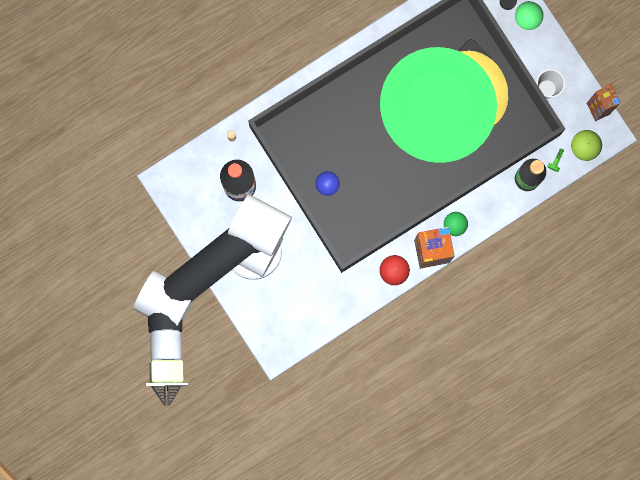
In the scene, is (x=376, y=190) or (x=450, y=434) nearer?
(x=376, y=190)

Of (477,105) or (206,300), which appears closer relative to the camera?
(477,105)

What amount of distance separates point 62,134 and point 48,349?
0.560 m

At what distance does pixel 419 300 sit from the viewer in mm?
5667

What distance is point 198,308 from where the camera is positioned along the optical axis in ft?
18.586

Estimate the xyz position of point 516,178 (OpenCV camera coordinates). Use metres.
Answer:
(0.452, -0.141, 5.042)

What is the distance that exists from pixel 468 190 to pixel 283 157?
44.3 centimetres

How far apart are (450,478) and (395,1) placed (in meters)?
1.248

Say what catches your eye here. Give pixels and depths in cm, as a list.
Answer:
- ball (327, 183): 502.5 cm
- box (603, 102): 491.2 cm

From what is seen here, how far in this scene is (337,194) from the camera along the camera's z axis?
5080 mm

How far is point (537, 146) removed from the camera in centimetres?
497.2

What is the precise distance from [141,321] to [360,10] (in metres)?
0.991

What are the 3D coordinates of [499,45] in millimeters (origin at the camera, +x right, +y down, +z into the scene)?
(416, -451, 5082)

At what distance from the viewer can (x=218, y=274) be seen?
4.878 metres

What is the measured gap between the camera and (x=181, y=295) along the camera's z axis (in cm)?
490.7

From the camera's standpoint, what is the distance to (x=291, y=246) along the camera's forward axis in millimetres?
5073

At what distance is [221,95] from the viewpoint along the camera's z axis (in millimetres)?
5712
